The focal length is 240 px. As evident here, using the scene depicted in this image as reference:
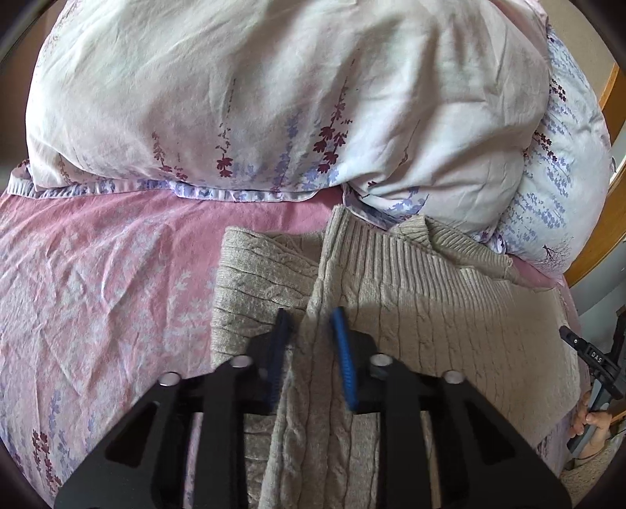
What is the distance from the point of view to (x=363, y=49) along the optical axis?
0.281 feet

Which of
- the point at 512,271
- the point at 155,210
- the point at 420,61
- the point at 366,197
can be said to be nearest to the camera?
the point at 420,61

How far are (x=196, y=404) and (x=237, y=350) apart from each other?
0.153ft

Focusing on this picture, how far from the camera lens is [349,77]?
9.9cm

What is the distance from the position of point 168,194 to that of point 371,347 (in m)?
0.179

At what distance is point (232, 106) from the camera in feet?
0.333

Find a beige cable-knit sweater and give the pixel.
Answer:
[423, 313]

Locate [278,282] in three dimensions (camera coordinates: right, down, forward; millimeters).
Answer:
(-18, 15, 130)

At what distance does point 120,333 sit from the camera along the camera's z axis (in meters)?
0.102

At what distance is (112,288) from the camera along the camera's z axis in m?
0.114

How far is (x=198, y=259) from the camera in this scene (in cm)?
14.6

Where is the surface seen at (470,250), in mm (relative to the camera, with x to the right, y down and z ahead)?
(166, -4, 213)

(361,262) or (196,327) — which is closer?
(196,327)

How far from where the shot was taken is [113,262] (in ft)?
0.401

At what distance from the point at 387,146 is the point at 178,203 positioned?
0.499 ft

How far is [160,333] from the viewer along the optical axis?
0.368 ft

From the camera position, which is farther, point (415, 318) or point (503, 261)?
point (503, 261)

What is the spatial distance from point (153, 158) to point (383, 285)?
0.530 ft
